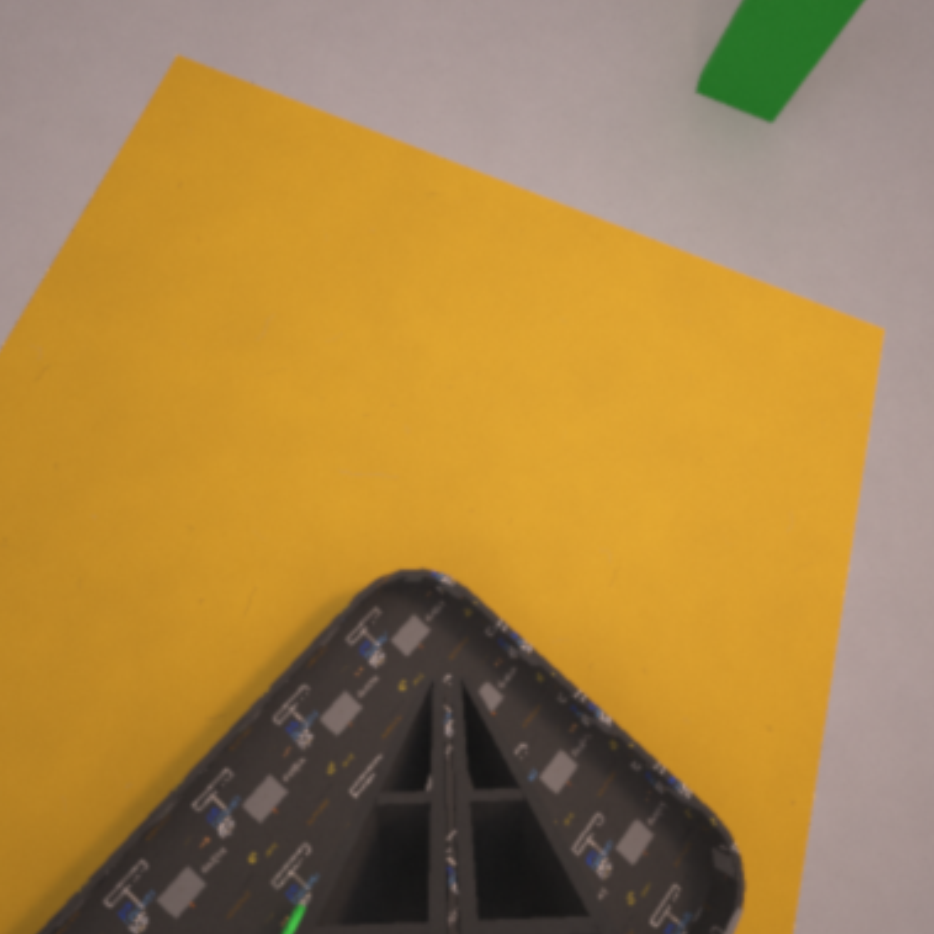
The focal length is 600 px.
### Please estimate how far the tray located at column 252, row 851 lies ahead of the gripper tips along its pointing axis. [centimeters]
Something like 13.6cm.

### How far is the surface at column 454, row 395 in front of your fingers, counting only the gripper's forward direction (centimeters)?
Approx. 28.1cm.

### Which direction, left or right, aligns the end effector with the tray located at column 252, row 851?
left

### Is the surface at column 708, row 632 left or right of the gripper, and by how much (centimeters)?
Estimate: 15.3cm right.

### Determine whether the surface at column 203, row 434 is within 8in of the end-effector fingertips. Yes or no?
No.

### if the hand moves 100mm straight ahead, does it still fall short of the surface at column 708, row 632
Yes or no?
Yes.

